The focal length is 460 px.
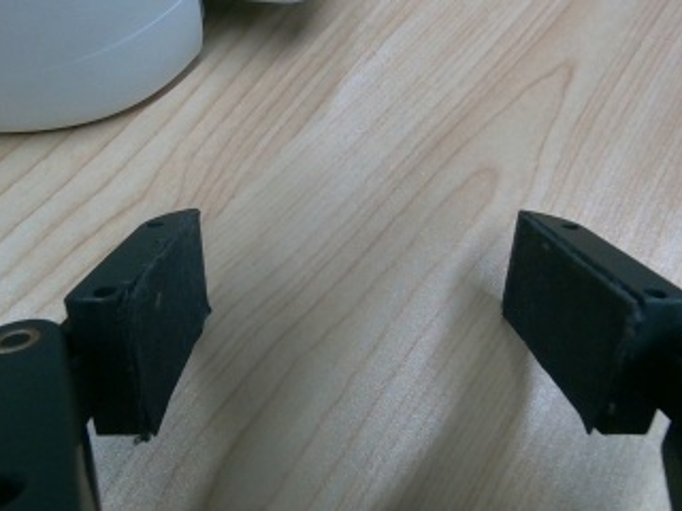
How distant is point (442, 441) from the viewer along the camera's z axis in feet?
0.31

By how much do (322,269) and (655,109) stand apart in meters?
0.11

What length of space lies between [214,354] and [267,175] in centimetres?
4.7

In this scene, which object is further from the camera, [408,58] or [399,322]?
[408,58]

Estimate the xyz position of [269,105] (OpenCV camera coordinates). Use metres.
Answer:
(-0.020, -0.042, 0.129)

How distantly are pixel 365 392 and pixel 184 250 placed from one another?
0.154 ft

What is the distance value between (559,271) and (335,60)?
9.3 cm

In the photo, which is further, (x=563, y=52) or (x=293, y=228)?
(x=563, y=52)

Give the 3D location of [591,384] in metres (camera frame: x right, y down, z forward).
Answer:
(0.038, 0.019, 0.071)

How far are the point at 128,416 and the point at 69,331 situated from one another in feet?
0.05

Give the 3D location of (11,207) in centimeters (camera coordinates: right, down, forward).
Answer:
(-8.3, -1.2, 11.2)

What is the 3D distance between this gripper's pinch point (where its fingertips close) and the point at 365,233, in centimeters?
0.7

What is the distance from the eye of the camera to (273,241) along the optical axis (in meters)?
0.11

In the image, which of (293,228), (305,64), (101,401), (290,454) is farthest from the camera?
(305,64)

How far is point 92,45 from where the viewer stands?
0.10 m

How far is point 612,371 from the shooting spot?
0.07 m

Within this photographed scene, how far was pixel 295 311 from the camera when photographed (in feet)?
0.34

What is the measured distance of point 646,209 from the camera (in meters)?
0.12

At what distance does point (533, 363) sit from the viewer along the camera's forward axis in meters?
0.10

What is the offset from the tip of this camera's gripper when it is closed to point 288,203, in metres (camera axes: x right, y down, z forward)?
(-0.014, -0.009, 0.008)

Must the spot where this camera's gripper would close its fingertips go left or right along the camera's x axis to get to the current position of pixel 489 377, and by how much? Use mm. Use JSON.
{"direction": "right", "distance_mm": 30}

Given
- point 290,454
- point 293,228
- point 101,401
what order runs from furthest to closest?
1. point 293,228
2. point 290,454
3. point 101,401

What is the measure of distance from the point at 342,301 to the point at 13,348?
0.206ft

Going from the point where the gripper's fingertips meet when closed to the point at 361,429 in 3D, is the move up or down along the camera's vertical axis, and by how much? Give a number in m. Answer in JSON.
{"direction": "down", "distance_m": 0.040}

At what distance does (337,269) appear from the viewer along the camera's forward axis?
0.357 feet

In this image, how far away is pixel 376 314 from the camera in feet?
0.34

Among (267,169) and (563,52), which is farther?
(563,52)
